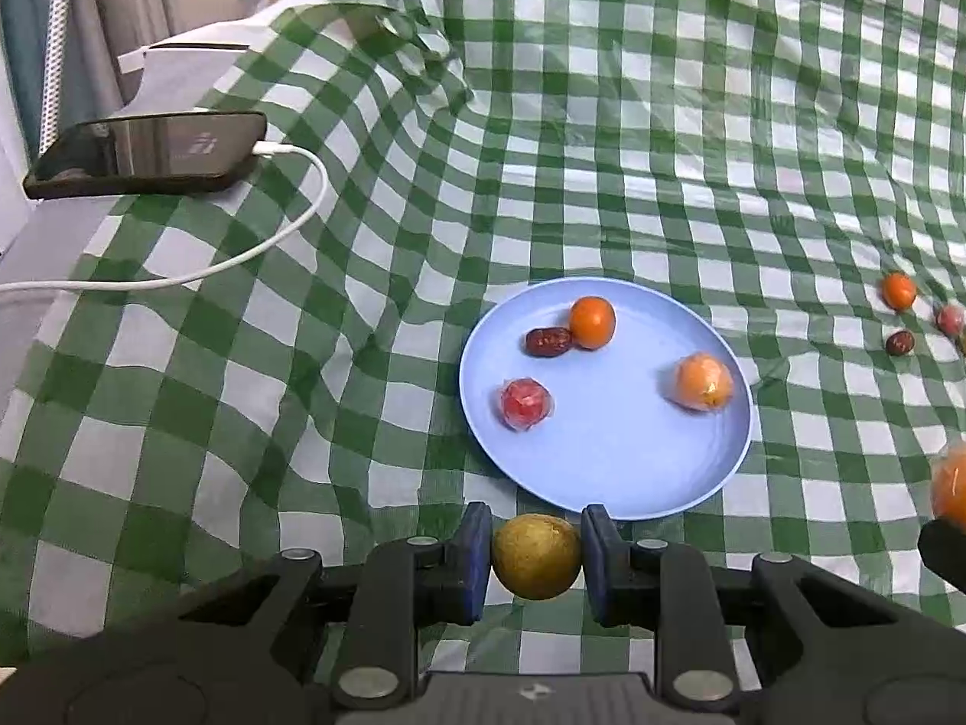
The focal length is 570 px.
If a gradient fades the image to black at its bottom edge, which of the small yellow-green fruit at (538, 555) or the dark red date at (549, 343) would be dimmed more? the small yellow-green fruit
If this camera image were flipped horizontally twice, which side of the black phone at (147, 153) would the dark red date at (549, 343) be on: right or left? right
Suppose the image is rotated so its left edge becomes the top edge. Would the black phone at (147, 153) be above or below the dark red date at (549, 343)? above
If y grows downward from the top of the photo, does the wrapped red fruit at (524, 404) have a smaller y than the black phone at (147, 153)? no
